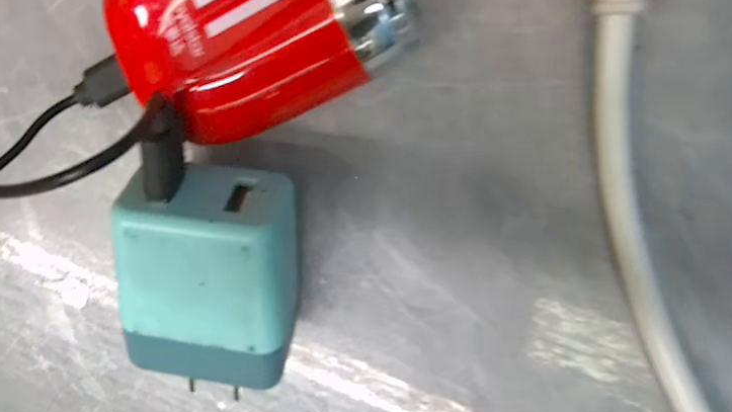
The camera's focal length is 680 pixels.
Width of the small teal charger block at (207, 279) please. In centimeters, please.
4.3
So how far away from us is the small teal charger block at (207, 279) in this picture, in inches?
6.1
